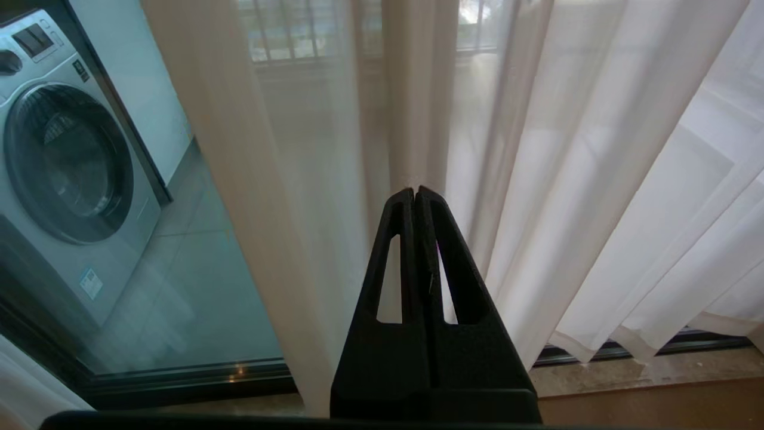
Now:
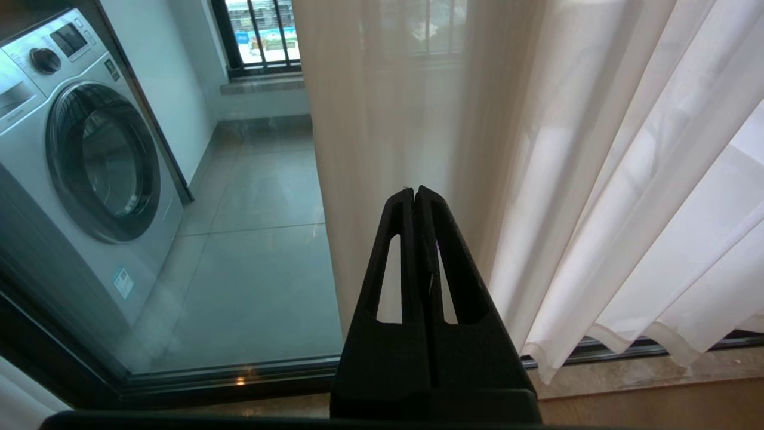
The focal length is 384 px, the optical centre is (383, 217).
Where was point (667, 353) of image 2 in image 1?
[630, 356]
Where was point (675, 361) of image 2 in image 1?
[638, 363]
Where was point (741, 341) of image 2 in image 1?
[705, 344]
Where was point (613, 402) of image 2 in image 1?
[576, 404]
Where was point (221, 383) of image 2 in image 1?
[188, 384]
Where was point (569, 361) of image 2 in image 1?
[535, 363]
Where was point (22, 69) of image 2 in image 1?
out of view
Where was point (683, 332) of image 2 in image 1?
[643, 333]
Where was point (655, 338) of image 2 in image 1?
[619, 341]
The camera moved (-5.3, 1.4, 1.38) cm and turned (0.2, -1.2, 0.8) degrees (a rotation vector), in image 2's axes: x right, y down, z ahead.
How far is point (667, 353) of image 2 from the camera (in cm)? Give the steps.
Same point in image 1: (630, 356)
Lens distortion: small
With the camera's turn undone = (630, 356) rotated by (-0.2, 1.2, -0.8) degrees = (644, 356)
Parallax in x = 644 − 667 = -23 px
Pixels from centre = 644 − 383 = 261 px
Depth = (focal length × move right − pixels from centre × move ahead) / parallax = (384 × (-5.3) − 261 × 1.38) / (-23) = (-2035.2 − 360.18) / (-23) = -2395.38 / (-23) = 104.1 cm
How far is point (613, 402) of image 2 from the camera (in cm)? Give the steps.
Same point in image 1: (576, 404)
Lens distortion: small
With the camera's turn undone = (576, 404) rotated by (-0.2, 1.2, -0.8) degrees = (589, 405)
Parallax in x = 589 − 613 = -24 px
Pixels from centre = 589 − 383 = 206 px
Depth = (focal length × move right − pixels from centre × move ahead) / parallax = (384 × (-5.3) − 206 × 1.38) / (-24) = (-2035.2 − 284.28) / (-24) = -2319.48 / (-24) = 96.6 cm
